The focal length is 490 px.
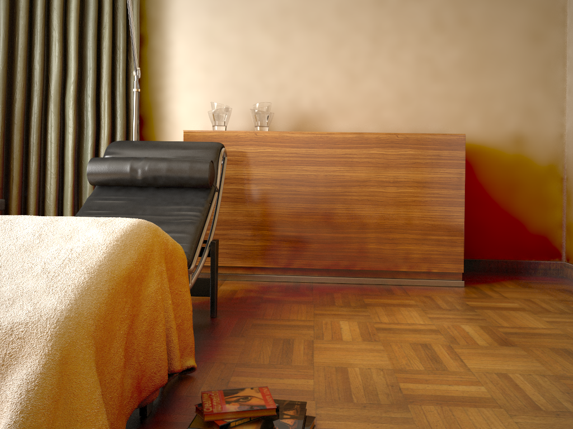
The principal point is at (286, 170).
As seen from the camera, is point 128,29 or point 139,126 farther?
point 139,126

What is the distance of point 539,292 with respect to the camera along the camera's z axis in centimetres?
279

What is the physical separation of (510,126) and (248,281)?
2.01 metres

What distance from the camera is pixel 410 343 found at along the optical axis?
1.89 meters

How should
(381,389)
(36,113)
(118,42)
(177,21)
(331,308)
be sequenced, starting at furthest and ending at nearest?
(177,21) → (118,42) → (36,113) → (331,308) → (381,389)

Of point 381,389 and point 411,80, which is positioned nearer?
point 381,389

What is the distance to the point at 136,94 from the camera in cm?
272

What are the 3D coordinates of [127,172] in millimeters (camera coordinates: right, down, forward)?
(-708, 10, 2205)

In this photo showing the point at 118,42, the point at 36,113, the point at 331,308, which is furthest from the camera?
the point at 118,42

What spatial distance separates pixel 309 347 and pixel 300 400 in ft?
1.44

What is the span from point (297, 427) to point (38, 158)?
2.35 metres

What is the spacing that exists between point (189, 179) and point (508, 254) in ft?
7.44

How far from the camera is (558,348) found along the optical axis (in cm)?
187

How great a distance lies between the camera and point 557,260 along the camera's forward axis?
3.28 m

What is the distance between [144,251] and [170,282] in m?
0.27

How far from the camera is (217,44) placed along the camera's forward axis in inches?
134

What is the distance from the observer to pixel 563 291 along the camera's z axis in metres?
2.81

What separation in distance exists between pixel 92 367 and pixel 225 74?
8.84 ft

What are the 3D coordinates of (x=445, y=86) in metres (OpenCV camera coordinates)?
(1.07, -0.56, 3.33)

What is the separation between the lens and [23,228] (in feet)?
4.01

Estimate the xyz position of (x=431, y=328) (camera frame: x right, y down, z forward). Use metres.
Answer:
(0.61, 0.67, 2.09)

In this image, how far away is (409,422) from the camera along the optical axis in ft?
4.21
